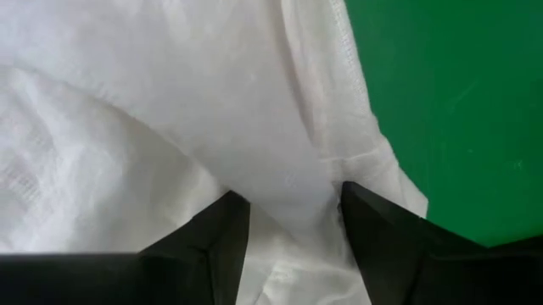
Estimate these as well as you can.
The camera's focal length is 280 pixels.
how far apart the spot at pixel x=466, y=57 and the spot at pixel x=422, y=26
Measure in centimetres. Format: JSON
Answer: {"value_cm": 2.8}
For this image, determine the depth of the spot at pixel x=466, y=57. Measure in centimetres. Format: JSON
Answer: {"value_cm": 13.2}
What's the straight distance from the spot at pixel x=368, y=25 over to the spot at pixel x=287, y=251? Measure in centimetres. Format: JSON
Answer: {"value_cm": 10.6}
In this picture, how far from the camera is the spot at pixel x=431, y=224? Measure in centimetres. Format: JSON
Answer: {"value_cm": 7.2}
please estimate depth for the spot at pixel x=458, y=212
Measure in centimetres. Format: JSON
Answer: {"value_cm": 16.2}
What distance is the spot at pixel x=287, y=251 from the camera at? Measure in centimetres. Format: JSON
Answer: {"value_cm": 11.6}
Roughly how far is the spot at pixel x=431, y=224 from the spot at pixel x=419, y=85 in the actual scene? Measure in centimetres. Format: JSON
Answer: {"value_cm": 8.8}
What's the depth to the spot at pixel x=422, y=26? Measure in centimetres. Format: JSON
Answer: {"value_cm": 12.5}
